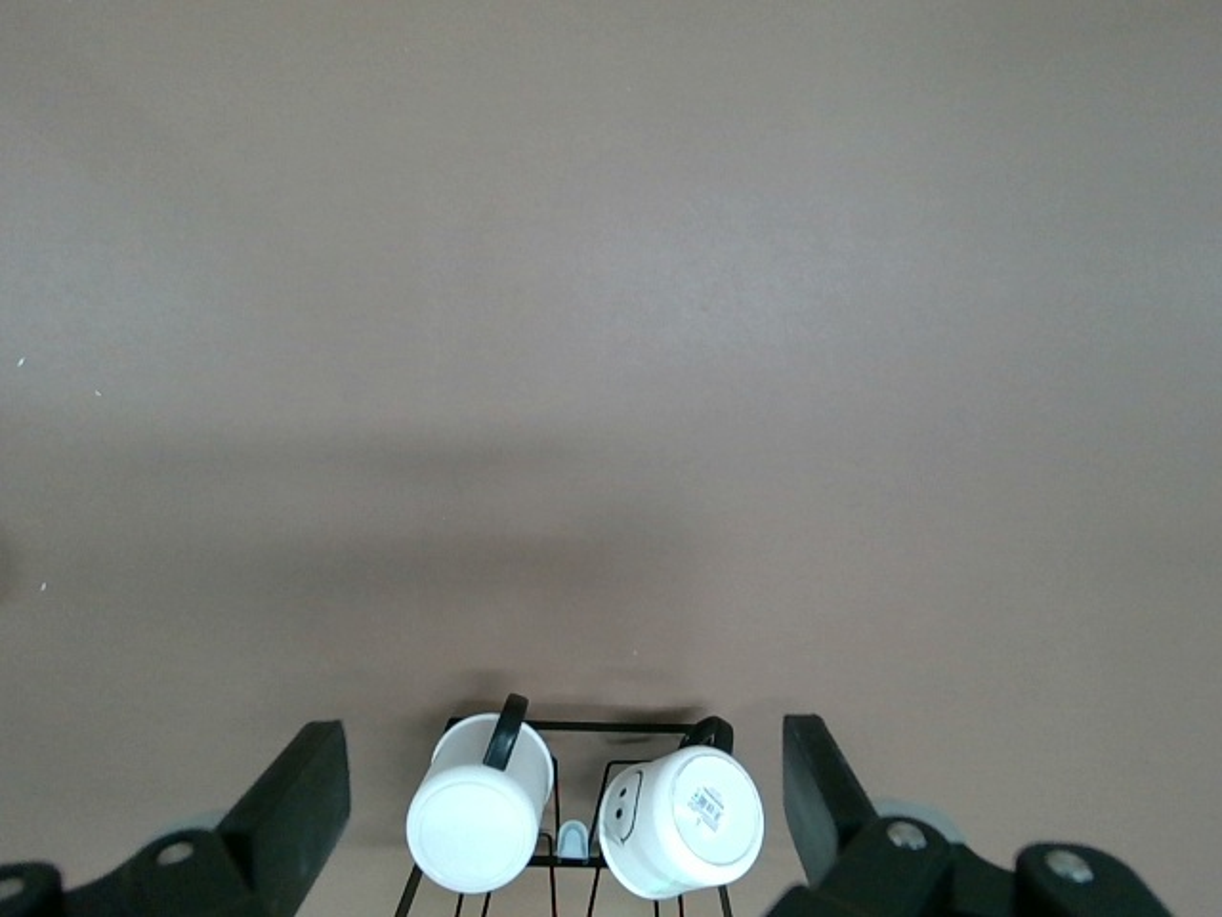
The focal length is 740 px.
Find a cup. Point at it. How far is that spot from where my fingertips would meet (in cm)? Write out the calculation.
Where the fingertips would meet: at (567, 730), depth: about 16.4 cm
Cup: at (482, 797), depth: about 49.0 cm
Forward = object depth - fingertip depth = 49.0 - 16.4 = 32.6 cm
Right of the fingertips: about -7.8 cm
Down from the fingertips: about 16.4 cm
Total distance = sqrt(forward^2 + right^2 + down^2) = sqrt(32.6^2 + (-7.8)^2 + 16.4^2) = 37.3 cm
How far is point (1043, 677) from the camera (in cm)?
63.5
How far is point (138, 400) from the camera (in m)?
0.593
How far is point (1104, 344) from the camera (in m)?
0.587
